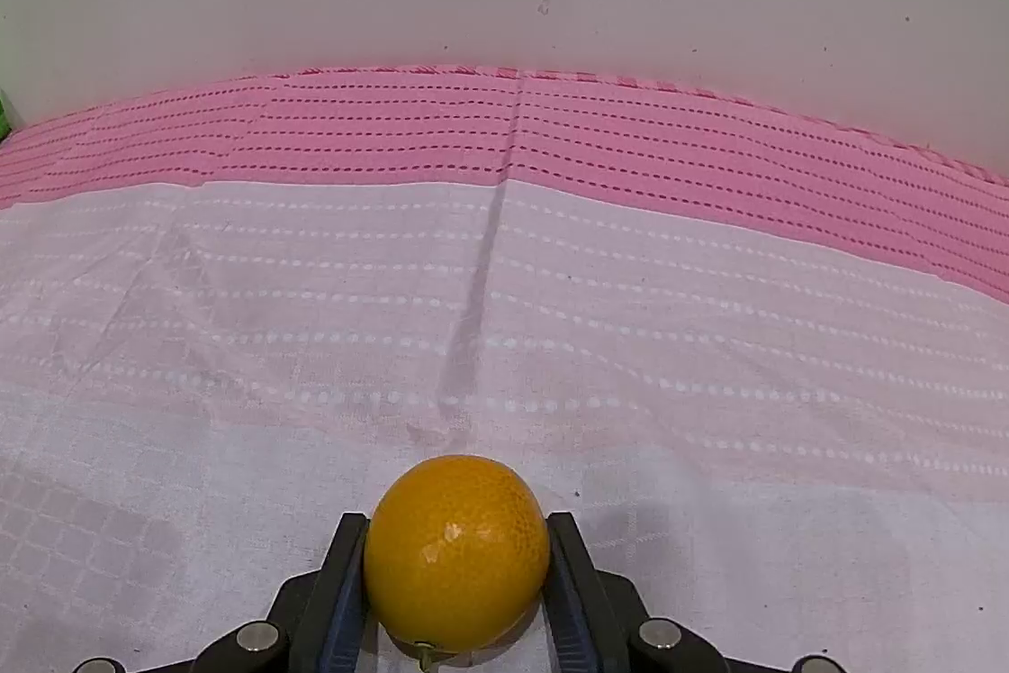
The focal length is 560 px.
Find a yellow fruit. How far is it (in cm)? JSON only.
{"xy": [455, 552], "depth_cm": 9.2}
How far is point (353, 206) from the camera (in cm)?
21.7
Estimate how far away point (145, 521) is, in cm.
12.9
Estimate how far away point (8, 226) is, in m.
0.24
